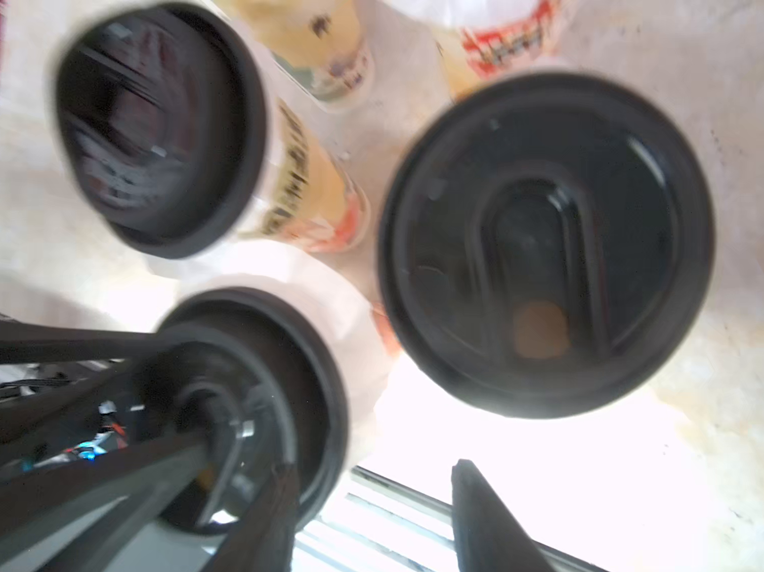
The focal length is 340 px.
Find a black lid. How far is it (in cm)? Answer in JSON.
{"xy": [160, 89], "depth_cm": 12.0}
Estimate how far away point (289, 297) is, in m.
0.116
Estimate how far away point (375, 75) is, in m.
0.288
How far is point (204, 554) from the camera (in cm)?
35.1
